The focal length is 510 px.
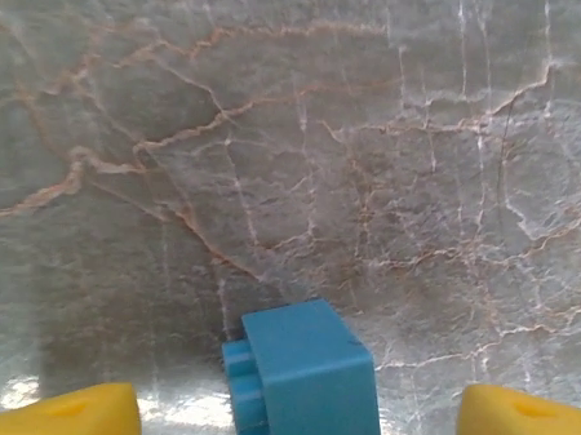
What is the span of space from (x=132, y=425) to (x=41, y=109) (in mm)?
62

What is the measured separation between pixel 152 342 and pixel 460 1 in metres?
0.100

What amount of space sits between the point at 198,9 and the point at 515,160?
79mm

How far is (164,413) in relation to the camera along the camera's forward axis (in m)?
0.112

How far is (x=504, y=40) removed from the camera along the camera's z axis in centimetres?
11.5

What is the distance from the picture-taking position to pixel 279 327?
0.339 feet

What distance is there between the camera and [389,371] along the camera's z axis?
0.122m

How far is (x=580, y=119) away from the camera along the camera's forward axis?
0.122m

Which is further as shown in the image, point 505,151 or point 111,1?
point 505,151

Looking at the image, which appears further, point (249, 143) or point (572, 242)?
point (572, 242)

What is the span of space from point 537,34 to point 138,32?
89 mm

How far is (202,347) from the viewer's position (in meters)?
0.111

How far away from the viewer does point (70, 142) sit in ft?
0.326

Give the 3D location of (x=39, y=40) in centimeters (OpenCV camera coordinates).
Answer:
(-4.7, -3.3, 9.5)

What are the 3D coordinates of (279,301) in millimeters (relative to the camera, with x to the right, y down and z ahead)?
(-2, 19, 113)

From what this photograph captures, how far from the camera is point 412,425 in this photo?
0.126 meters

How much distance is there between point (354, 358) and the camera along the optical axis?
0.282 ft

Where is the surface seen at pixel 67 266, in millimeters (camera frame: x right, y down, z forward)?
(-45, 10, 103)

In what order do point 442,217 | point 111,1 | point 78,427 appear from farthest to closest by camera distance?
point 442,217 → point 111,1 → point 78,427

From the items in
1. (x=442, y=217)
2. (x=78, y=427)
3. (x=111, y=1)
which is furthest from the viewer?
(x=442, y=217)

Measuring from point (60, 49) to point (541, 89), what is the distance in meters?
0.105

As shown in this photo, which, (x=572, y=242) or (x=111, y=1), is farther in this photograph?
(x=572, y=242)

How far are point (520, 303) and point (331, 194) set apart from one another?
0.190 feet
